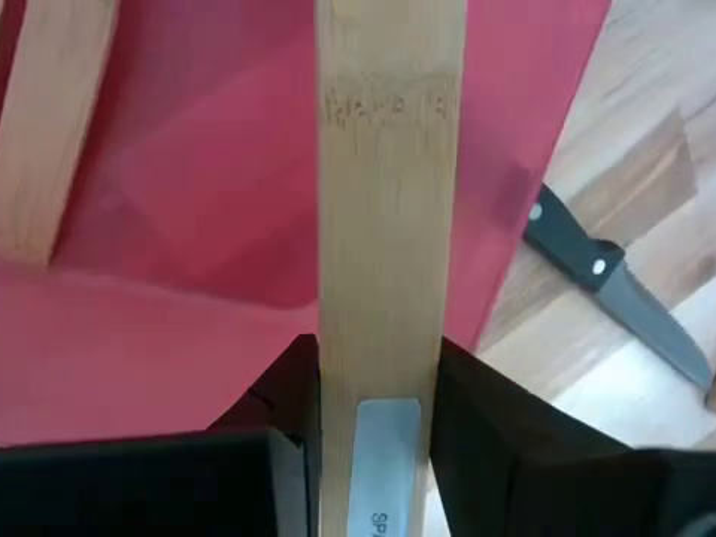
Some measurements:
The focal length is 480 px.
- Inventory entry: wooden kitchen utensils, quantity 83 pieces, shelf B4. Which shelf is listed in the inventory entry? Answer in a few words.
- Shelf B4
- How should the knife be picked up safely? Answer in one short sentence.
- Grip it by its dark handle and keep clear of the blade.
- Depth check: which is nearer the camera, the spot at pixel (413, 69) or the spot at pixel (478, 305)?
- the spot at pixel (413, 69)
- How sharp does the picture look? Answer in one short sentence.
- The picture is rather soft and slightly blurry.
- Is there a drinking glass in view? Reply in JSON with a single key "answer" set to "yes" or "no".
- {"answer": "no"}
